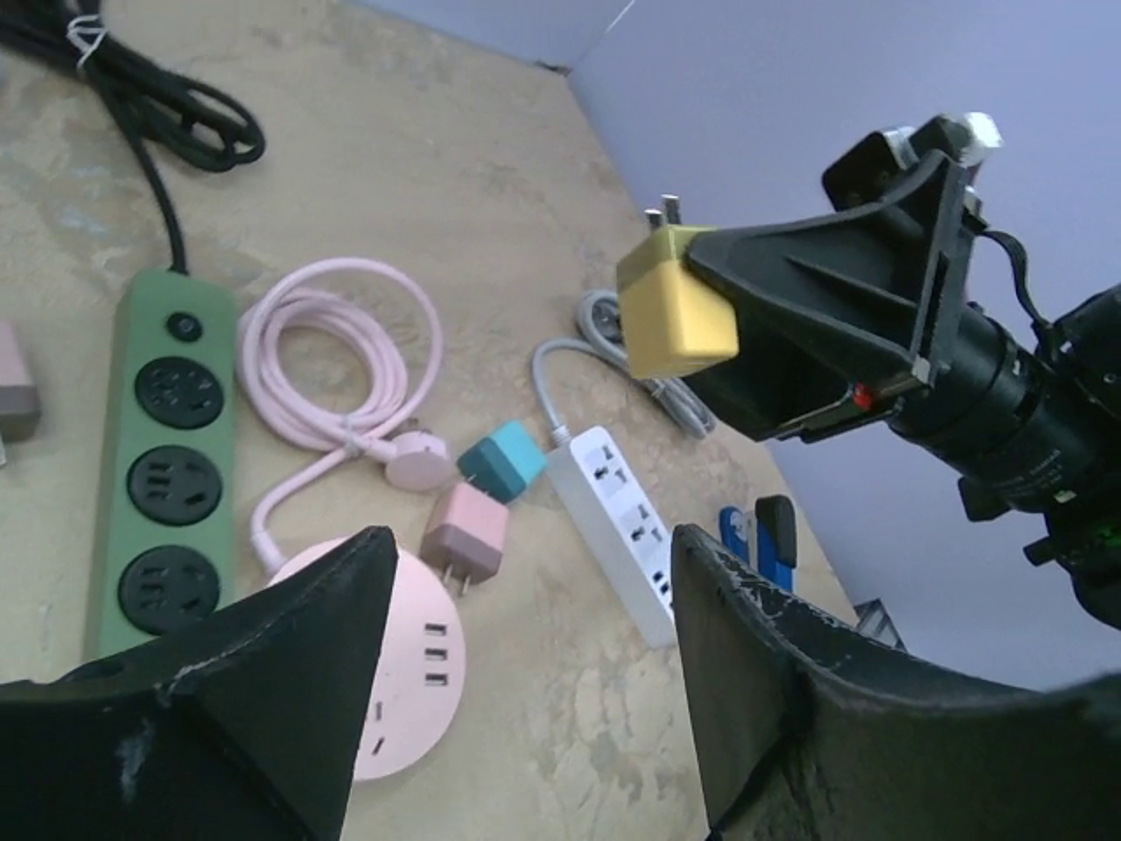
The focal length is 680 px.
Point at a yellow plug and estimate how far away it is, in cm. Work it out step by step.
Location: (678, 325)
Endpoints: (660, 228), (688, 372)
Size in the image = √((688 - 660)² + (372 - 228)²) = 147 px
Physical size ≈ 4.8 cm
Distance = focal length × physical size / size in the image = 680 × 4.8 / 147 = 22.2 cm
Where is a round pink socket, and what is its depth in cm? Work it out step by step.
Location: (423, 666)
Endpoints: (400, 769), (438, 579)
Size in the image = √((438 - 400)² + (769 - 579)²) = 194 px
Physical size ≈ 9.0 cm
Distance = focal length × physical size / size in the image = 680 × 9.0 / 194 = 31.5 cm
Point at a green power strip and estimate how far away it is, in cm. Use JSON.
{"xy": [162, 579], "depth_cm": 26.4}
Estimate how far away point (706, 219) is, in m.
0.779
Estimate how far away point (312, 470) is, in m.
0.355
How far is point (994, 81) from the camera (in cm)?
59.6
